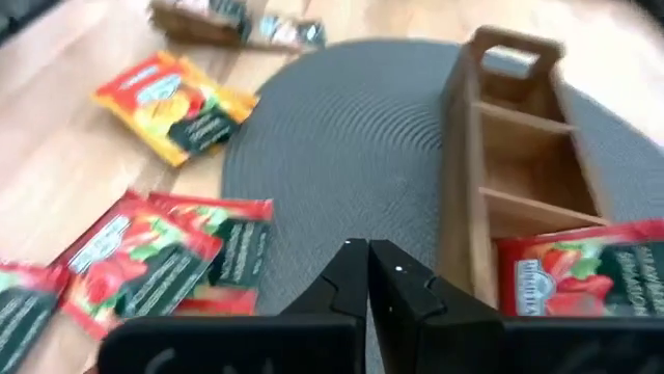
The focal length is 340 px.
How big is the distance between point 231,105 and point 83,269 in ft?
0.450

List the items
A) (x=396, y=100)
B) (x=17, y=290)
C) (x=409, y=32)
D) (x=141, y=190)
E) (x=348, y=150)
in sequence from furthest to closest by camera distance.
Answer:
(x=409, y=32) > (x=396, y=100) > (x=348, y=150) > (x=141, y=190) > (x=17, y=290)

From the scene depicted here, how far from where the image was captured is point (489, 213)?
0.622 ft

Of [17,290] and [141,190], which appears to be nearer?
[17,290]

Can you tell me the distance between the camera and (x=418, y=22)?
1.293ft

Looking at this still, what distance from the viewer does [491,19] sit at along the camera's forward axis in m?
0.425

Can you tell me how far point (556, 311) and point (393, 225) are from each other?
0.309ft

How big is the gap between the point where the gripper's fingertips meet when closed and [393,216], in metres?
0.113

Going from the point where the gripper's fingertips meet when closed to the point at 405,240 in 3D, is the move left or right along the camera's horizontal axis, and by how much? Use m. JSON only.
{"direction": "right", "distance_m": 0.032}

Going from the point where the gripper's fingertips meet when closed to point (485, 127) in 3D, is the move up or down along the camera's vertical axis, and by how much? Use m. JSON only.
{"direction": "up", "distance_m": 0.062}

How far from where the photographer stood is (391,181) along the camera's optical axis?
236 millimetres

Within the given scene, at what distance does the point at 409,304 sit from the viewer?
0.065 meters

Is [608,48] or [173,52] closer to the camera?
[173,52]

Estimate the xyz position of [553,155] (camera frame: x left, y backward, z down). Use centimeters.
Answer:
(-15.3, -23.4, -2.4)

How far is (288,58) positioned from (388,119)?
116mm

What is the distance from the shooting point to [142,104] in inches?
9.04

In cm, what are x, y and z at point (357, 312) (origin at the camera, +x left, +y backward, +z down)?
(-0.4, -6.0, 2.2)

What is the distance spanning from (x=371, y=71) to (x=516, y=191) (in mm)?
166

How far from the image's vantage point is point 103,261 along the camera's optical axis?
0.549 feet

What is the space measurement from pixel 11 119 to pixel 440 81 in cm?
34.0

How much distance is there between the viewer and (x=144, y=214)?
185mm

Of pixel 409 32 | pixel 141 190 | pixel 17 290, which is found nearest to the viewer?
pixel 17 290

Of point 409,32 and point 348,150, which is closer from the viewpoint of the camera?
point 348,150

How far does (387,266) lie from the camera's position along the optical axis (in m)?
0.082

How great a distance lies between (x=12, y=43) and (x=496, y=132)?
392 mm

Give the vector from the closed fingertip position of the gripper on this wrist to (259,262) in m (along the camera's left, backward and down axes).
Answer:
(0.052, -0.077, 0.022)

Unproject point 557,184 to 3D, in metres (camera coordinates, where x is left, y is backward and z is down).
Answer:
(-0.148, -0.222, -0.003)
